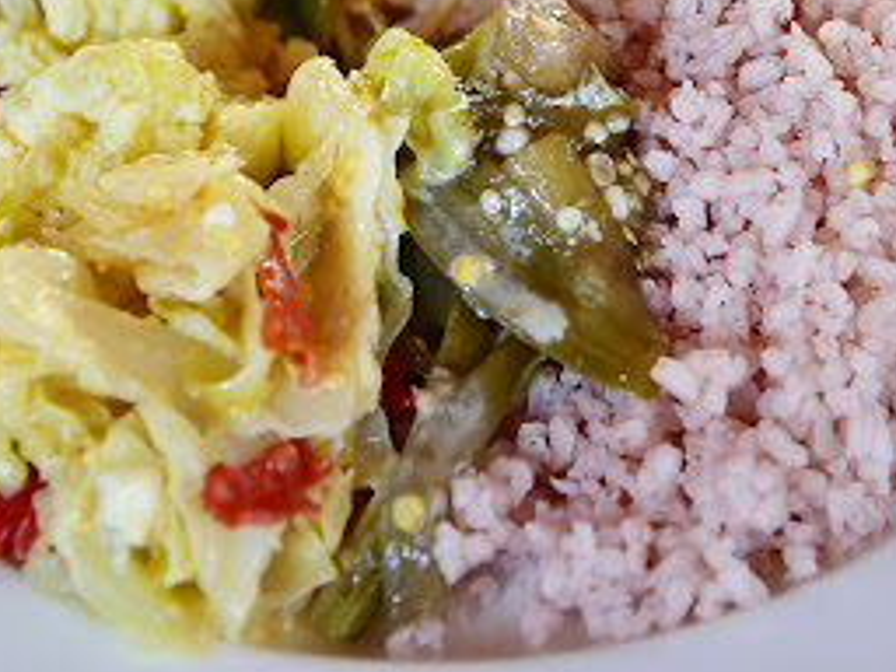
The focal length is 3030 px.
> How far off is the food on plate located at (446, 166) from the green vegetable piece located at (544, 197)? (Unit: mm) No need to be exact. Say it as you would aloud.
fourteen millimetres
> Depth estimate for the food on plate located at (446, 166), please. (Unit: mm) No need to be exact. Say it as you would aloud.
four hundred millimetres
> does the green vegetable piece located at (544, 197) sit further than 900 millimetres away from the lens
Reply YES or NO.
NO
